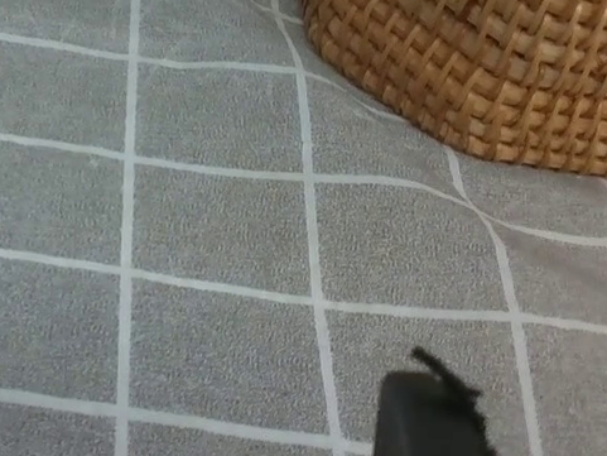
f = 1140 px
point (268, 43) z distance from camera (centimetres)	33.8
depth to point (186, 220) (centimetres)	28.4
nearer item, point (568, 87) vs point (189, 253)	point (189, 253)
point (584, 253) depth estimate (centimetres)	32.7
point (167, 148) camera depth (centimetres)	29.9
